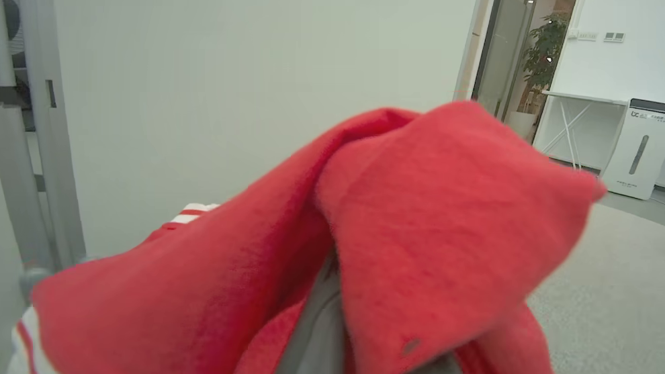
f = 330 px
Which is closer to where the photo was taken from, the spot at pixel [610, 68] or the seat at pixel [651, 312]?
Looks like the seat at pixel [651, 312].
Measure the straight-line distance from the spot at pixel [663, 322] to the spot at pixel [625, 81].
About 292.8 centimetres apart.
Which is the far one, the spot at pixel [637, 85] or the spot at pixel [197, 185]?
I think the spot at pixel [637, 85].
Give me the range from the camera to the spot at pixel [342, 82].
70.9 centimetres or so.
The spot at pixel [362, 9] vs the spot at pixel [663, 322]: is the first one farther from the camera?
yes
